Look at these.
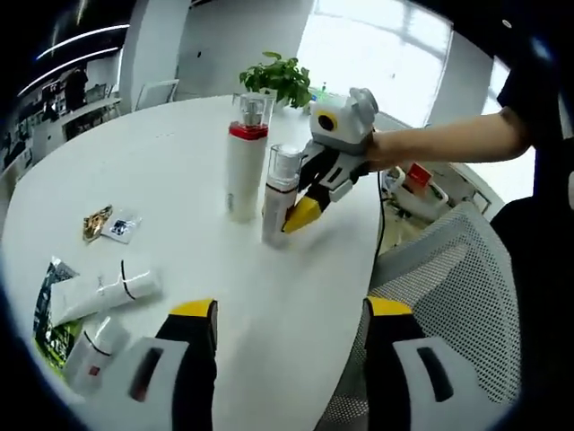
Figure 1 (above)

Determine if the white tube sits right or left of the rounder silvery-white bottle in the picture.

Left

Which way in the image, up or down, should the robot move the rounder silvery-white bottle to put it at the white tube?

Down

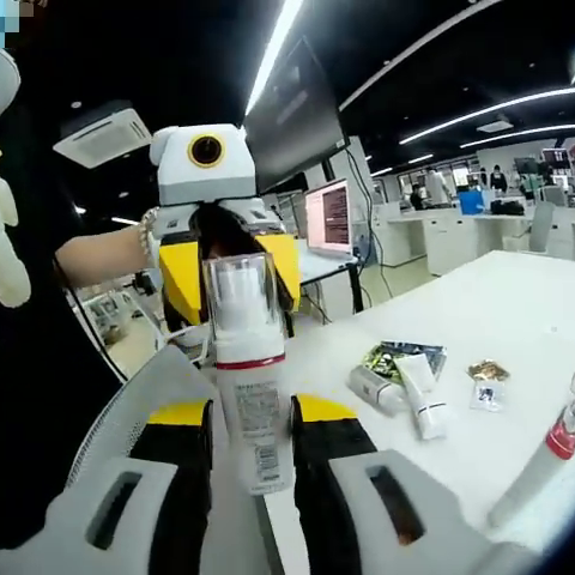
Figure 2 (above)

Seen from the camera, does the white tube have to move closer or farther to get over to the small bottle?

Closer

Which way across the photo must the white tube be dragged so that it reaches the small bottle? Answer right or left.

Left

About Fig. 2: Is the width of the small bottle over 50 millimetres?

No

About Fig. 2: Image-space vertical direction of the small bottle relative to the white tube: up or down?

Up

